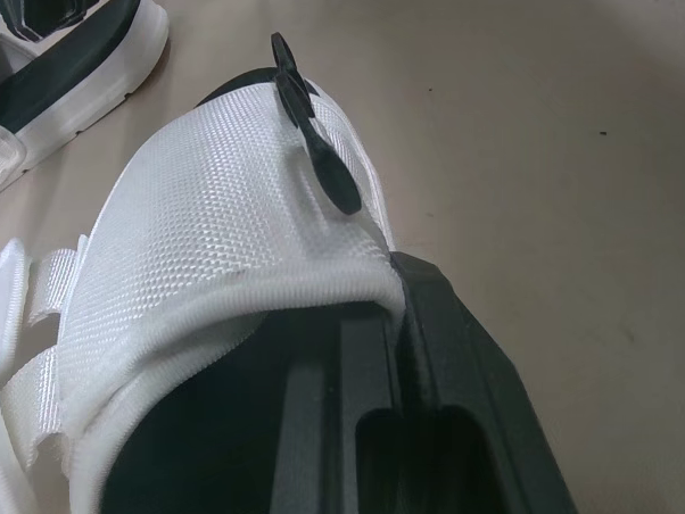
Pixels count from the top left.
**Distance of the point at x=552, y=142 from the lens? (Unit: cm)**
~12.4 cm

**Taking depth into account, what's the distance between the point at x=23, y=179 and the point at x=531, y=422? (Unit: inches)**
~13.0 in

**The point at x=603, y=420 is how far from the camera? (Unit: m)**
~0.087 m

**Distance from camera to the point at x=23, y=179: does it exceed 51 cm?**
No

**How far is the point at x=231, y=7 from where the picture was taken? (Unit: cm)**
~27.5 cm

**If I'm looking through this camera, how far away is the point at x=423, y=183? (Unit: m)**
~0.137 m

